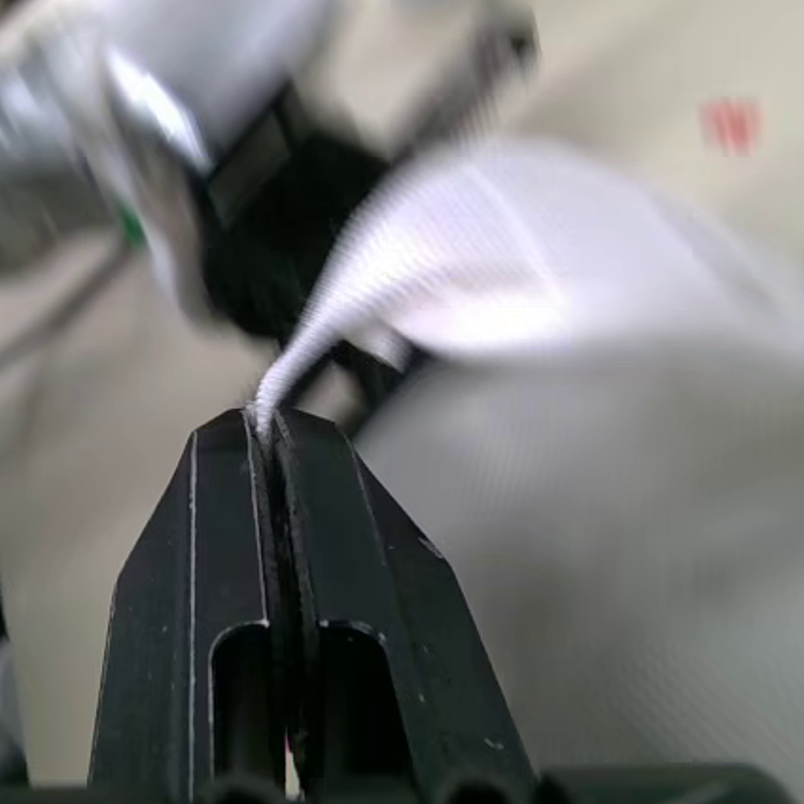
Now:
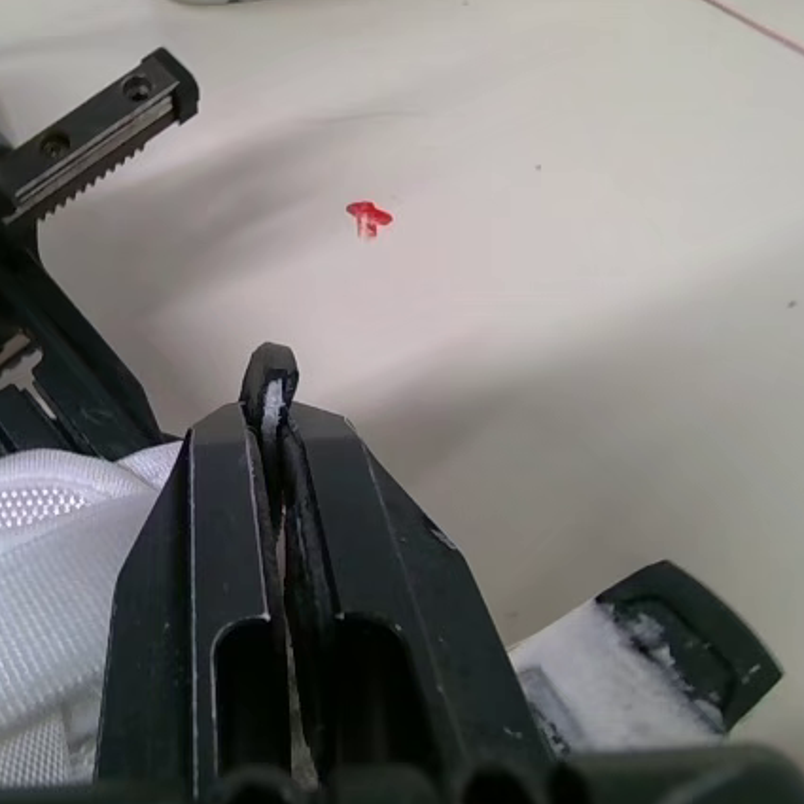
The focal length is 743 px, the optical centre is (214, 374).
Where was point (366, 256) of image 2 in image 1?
[768, 205]
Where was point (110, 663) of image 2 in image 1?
on the gripper
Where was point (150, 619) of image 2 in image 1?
on the gripper
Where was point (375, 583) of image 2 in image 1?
on the gripper
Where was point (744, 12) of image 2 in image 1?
out of view
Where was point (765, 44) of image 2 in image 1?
out of view
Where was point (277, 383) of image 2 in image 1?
on the gripper
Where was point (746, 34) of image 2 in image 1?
out of view
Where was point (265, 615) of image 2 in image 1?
on the gripper
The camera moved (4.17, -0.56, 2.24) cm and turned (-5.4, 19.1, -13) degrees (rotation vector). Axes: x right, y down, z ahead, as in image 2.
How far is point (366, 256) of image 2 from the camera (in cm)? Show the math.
In image 1: (768, 205)
Lens distortion: too large to triangulate
Depth by eye ~ 20.3 cm
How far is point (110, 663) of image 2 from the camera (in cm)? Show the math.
In image 1: it moves with the camera, so can't triangulate
Depth by eye ~ 6.2 cm
